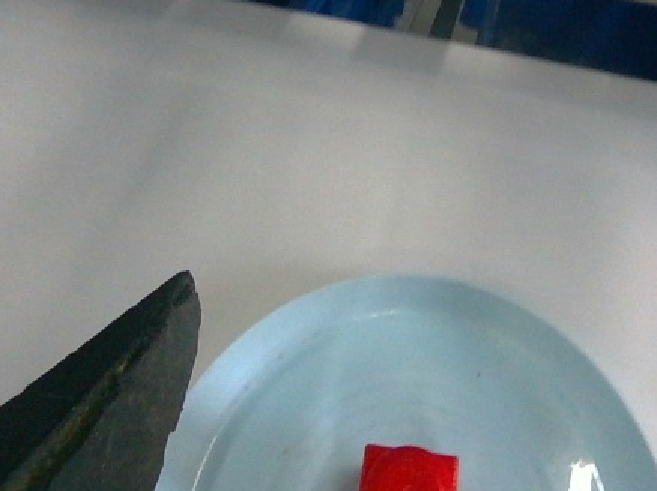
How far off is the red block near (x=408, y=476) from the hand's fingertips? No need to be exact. About 4 inches.
